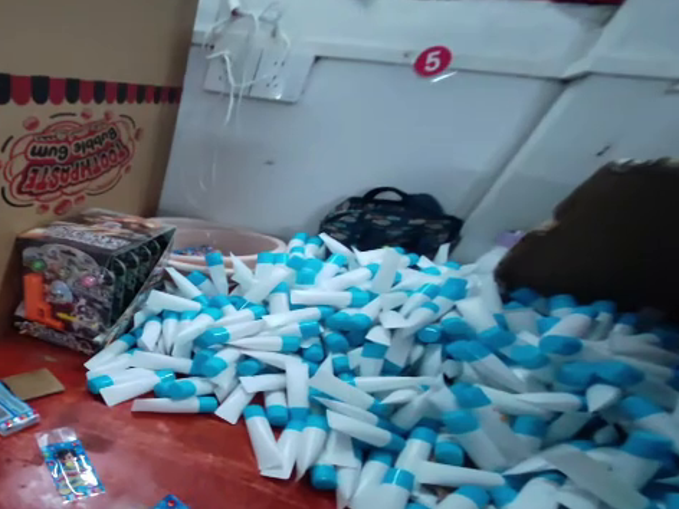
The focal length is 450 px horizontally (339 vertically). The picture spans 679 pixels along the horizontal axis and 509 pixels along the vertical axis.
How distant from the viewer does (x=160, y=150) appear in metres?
0.942

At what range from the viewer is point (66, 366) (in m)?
0.518

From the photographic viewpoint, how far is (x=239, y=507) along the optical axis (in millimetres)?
396

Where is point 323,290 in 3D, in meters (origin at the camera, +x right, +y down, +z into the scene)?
(-0.024, 0.069, 0.746)

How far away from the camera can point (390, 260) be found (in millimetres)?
755

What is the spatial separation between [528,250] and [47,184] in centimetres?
64.4

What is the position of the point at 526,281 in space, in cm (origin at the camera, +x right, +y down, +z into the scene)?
(23.3, 5.9, 77.9)

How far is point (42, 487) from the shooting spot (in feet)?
1.076

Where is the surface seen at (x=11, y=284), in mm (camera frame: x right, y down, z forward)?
(-430, 34, 528)

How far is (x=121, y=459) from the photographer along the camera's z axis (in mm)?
402

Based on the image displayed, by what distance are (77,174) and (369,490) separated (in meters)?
0.657

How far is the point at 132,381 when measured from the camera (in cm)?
51.7

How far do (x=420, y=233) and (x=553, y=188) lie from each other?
7.70 inches

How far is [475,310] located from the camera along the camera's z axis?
2.411 feet

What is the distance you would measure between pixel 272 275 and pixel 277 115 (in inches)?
18.27

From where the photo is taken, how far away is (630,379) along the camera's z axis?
0.600 meters
